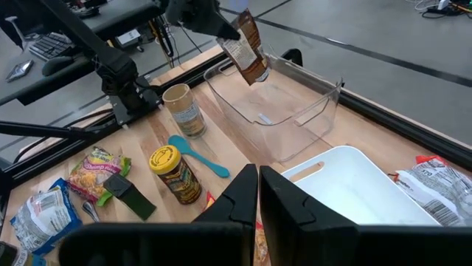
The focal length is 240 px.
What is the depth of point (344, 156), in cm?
33.4
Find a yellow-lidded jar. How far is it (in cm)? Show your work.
Position in the image: (167, 163)
Endpoints: (166, 184), (187, 165)
Apparent size = √((187 − 166)² + (184 − 165)²) = 28 px
True size ≈ 4.4 cm
Distance from the camera = focal length × true size / apparent size = 240 × 4.4 / 28 = 37.7 cm
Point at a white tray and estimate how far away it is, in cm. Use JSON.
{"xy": [349, 185], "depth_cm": 36.3}
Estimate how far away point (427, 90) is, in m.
1.714
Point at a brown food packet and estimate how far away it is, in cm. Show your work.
Position in the image: (243, 50)
Endpoints: (232, 61), (260, 40)
Apparent size = √((260 − 232)² + (61 − 40)²) = 35 px
True size ≈ 6.1 cm
Distance from the camera = focal length × true size / apparent size = 240 × 6.1 / 35 = 41.8 cm
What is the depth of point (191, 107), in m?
0.499
